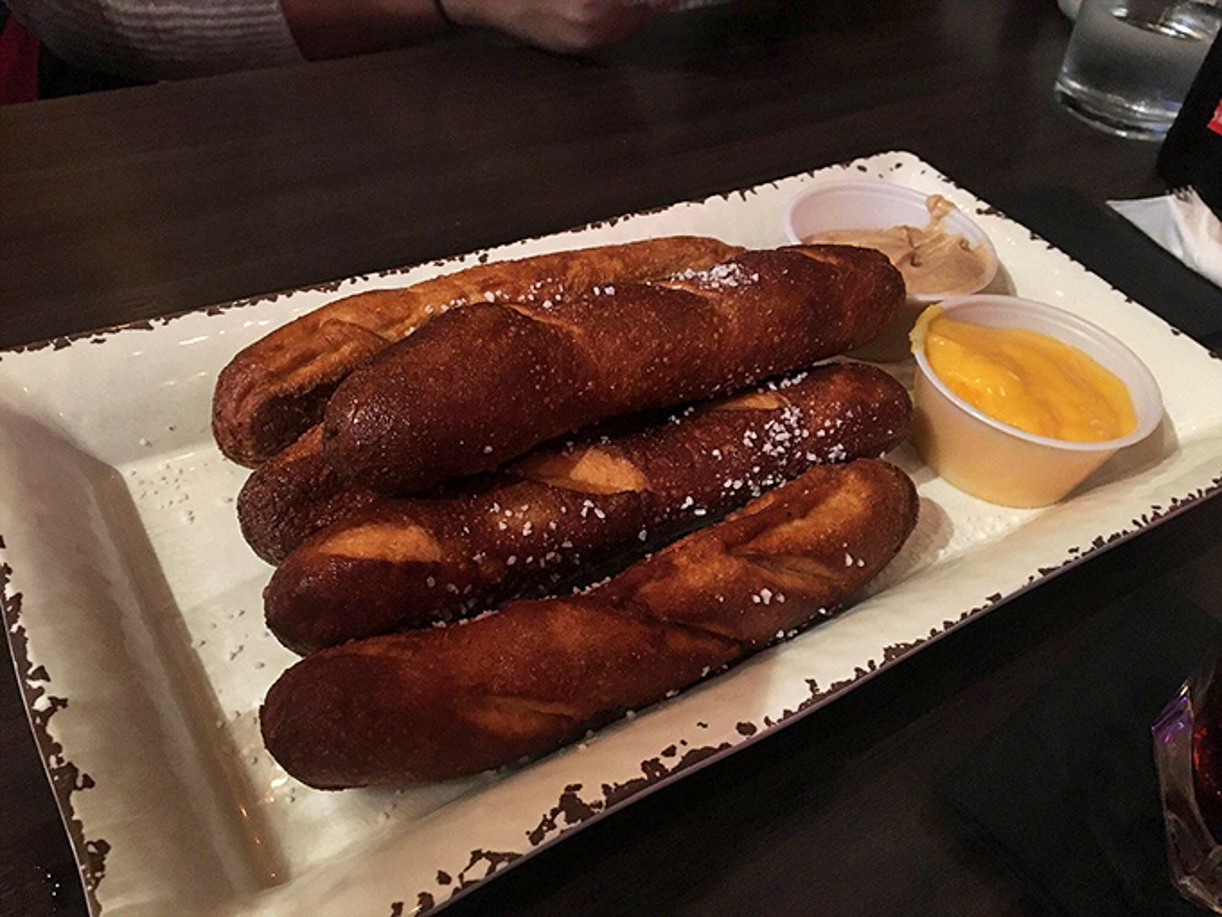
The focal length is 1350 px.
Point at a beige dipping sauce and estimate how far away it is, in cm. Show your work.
Pixel: (922, 252)
Endpoints: (820, 232), (987, 268)
Size in the image = sqrt((987 - 820)^2 + (268 - 232)^2) = 171 px
Physical size ≈ 5.2 cm
Depth = focal length * physical size / size in the image = 1350 * 5.2 / 171 = 41.1 cm
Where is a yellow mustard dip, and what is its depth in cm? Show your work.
Pixel: (1027, 380)
Endpoints: (913, 331), (1136, 425)
Size in the image = sqrt((1136 - 913)^2 + (425 - 331)^2) = 242 px
Physical size ≈ 6.5 cm
Depth = focal length * physical size / size in the image = 1350 * 6.5 / 242 = 36.3 cm
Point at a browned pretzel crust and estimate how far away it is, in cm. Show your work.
Pixel: (584, 639)
Endpoints: (277, 757), (913, 515)
Size in the image = sqrt((913 - 277)^2 + (757 - 515)^2) = 680 px
Physical size ≈ 14.4 cm
Depth = focal length * physical size / size in the image = 1350 * 14.4 / 680 = 28.6 cm
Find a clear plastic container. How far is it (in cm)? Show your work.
Pixel: (1007, 445)
Endpoints: (917, 448), (1147, 369)
Size in the image = sqrt((1147 - 917)^2 + (448 - 369)^2) = 243 px
Physical size ≈ 6.5 cm
Depth = focal length * physical size / size in the image = 1350 * 6.5 / 243 = 36.1 cm
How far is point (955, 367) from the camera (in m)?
0.363
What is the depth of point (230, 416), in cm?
32.5
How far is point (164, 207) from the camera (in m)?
0.440
